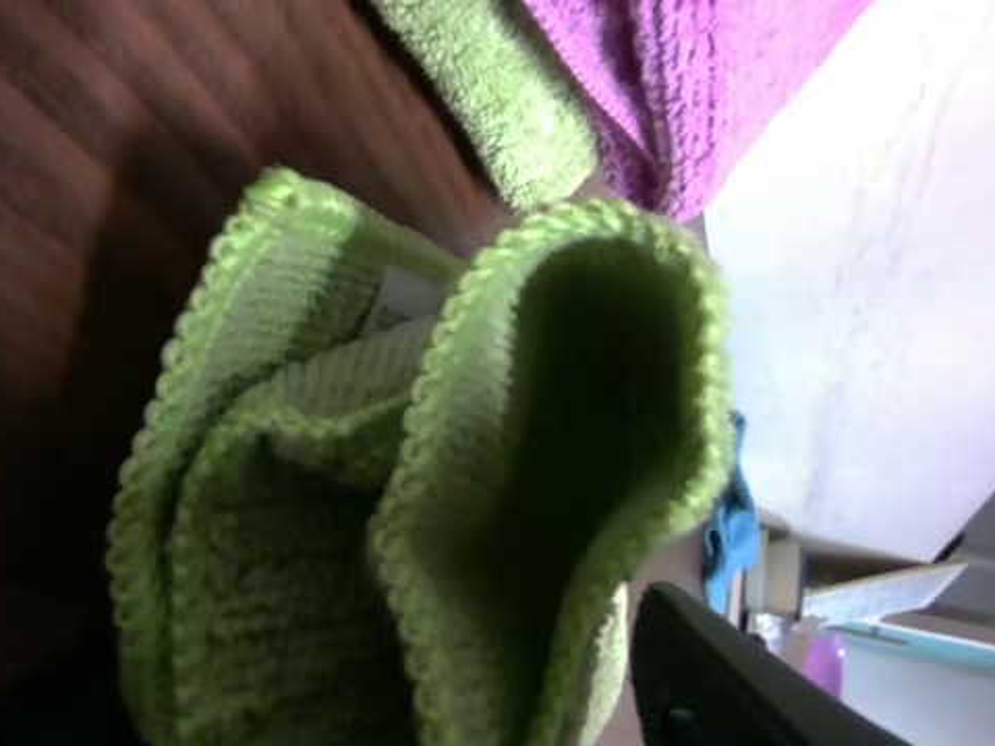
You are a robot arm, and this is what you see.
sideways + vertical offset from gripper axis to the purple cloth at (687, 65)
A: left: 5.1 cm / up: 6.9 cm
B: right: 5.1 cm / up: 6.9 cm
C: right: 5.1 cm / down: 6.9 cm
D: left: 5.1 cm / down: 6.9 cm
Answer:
B
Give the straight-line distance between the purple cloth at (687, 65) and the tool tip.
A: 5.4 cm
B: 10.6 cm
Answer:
B
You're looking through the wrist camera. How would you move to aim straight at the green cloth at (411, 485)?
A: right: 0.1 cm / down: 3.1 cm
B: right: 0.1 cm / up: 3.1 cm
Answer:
B
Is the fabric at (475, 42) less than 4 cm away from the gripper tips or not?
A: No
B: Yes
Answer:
A
